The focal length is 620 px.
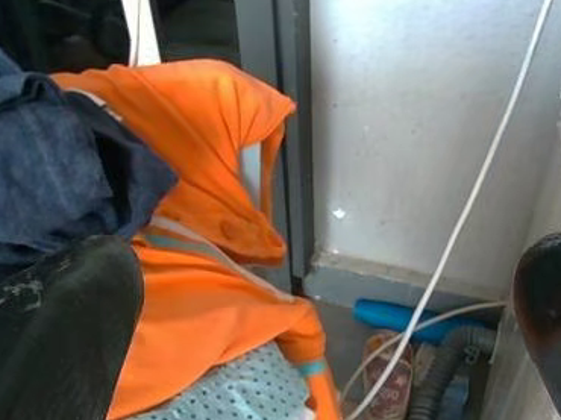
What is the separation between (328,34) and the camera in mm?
819

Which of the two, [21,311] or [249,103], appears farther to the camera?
[249,103]

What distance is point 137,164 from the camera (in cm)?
29.7

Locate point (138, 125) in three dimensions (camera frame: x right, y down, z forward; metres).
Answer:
(-0.093, -0.055, 0.408)

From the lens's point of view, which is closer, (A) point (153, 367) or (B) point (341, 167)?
(A) point (153, 367)

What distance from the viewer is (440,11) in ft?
2.47

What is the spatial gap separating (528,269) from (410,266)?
938 mm

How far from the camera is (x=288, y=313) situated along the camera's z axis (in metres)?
0.31

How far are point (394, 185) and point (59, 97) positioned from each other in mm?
694

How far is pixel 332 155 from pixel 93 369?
861 millimetres

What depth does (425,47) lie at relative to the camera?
788mm

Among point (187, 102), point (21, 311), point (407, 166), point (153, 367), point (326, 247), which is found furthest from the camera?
point (326, 247)

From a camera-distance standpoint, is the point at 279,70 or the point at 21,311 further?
the point at 279,70

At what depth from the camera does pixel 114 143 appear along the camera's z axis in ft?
0.97

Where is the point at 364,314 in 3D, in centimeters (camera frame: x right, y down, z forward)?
(14.4, 18.1, 105.9)

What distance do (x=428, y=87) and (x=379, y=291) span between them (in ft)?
1.25

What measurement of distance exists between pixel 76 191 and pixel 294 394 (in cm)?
13.2

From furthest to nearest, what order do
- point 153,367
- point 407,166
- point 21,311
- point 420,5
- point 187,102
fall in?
point 407,166 > point 420,5 > point 187,102 > point 153,367 > point 21,311

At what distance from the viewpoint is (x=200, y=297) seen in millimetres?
295

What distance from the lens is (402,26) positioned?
2.564 feet

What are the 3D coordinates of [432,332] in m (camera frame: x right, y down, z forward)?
(0.252, 0.204, 1.014)

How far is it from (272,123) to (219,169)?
0.05 meters

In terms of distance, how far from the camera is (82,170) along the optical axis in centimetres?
26.6
